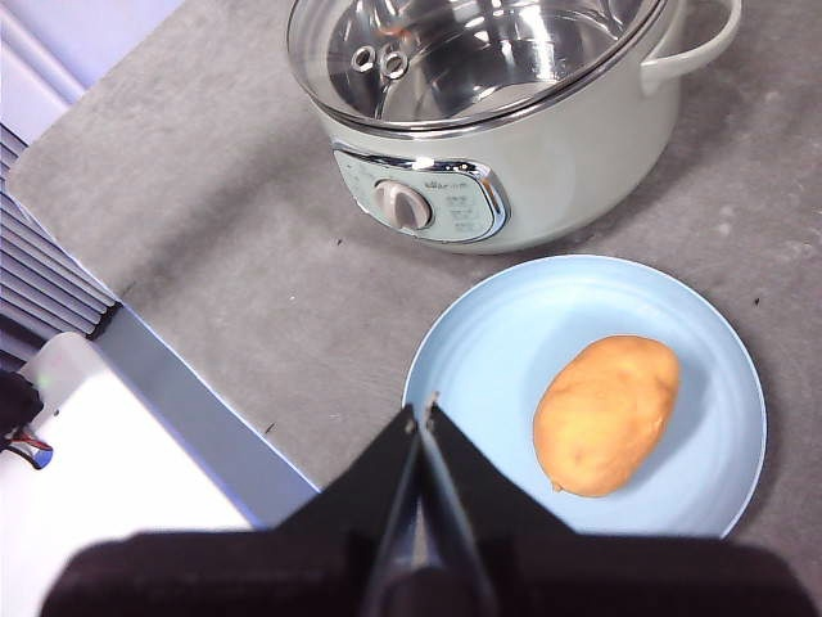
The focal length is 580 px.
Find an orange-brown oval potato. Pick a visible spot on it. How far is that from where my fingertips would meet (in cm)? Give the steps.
Where the fingertips would meet: pixel (420, 418), depth ≈ 13.4 cm
Orange-brown oval potato: pixel (604, 411), depth ≈ 28.8 cm
Forward = object depth - fingertip depth = 28.8 - 13.4 = 15.4 cm
Right of the fingertips ≈ 9.1 cm
Down from the fingertips ≈ 2.6 cm
Total distance = sqrt(forward^2 + right^2 + down^2) = sqrt(15.4^2 + 9.1^2 + 2.6^2) = 18.1 cm
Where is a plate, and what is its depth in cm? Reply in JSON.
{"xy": [495, 350], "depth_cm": 38.1}
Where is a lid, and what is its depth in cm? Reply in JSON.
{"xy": [383, 63], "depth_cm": 42.8}
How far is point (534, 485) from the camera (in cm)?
33.6
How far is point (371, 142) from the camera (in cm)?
33.6
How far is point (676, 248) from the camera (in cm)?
38.3
